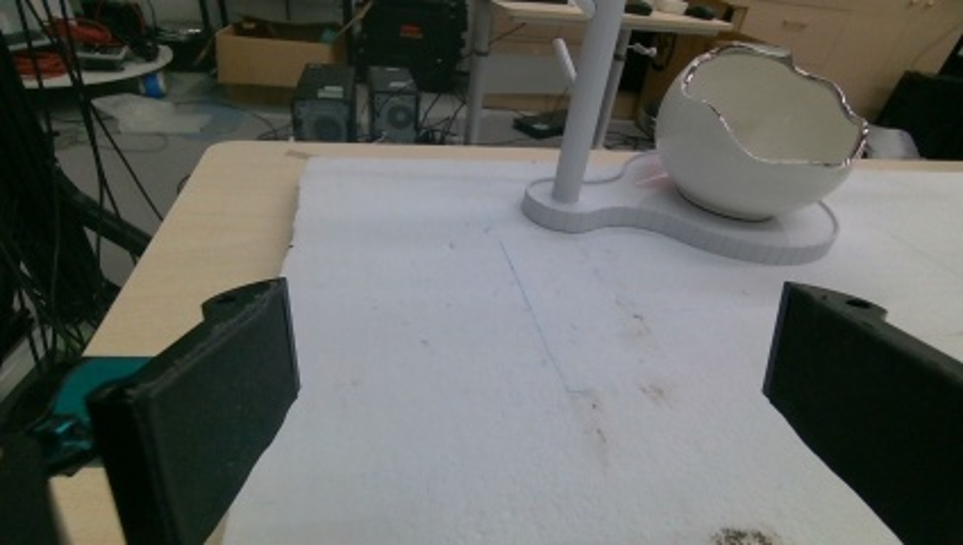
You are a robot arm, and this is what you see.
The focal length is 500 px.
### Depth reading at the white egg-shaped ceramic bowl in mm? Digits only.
398

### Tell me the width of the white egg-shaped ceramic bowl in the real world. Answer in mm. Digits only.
126

